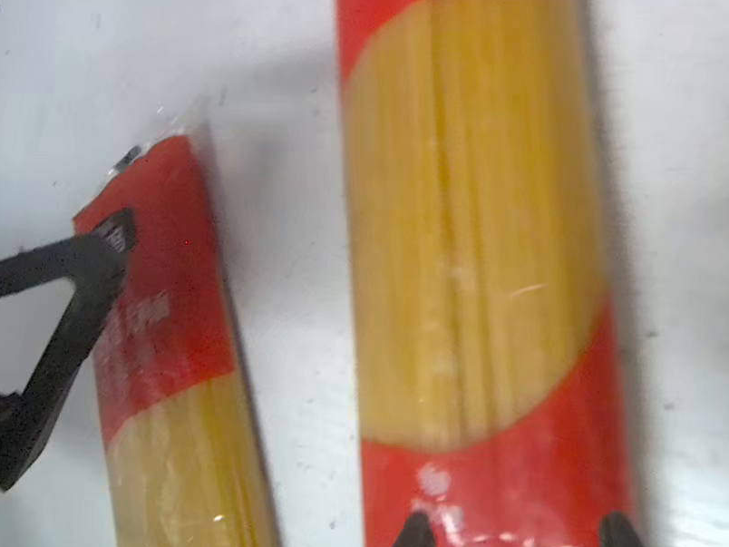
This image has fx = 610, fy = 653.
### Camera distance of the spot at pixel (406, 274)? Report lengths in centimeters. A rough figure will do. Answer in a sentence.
The depth is 17 centimeters.

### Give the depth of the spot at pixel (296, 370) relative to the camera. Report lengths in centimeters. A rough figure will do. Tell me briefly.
Close to 26 centimeters.

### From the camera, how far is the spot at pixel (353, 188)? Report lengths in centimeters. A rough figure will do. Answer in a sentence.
It's about 19 centimeters away.

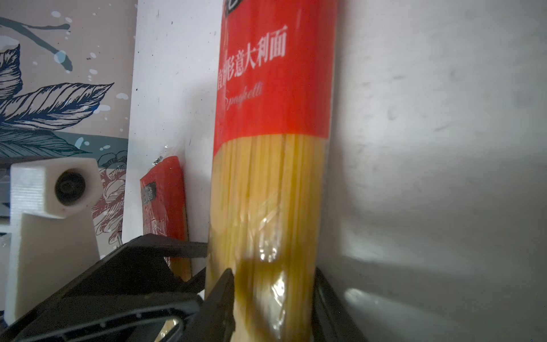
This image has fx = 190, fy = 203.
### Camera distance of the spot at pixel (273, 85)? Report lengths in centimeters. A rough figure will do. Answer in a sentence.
The depth is 8 centimeters.

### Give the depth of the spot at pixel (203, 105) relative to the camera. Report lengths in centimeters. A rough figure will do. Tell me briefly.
Close to 20 centimeters.

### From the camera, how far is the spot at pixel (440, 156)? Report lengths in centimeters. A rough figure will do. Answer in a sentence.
It's about 6 centimeters away.

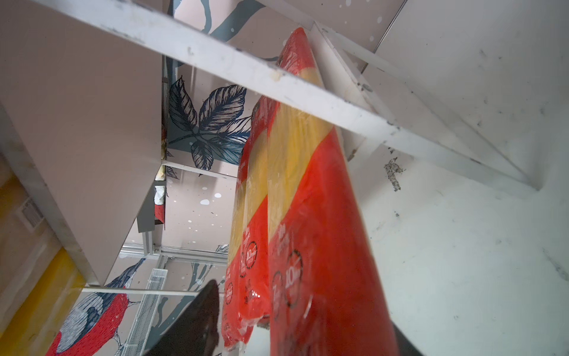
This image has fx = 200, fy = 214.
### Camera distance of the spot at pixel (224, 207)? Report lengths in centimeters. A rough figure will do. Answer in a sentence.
The depth is 75 centimeters.

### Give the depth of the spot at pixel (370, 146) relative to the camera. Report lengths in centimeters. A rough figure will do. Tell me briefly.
Close to 11 centimeters.

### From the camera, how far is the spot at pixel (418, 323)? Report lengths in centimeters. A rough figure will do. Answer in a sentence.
It's about 21 centimeters away.

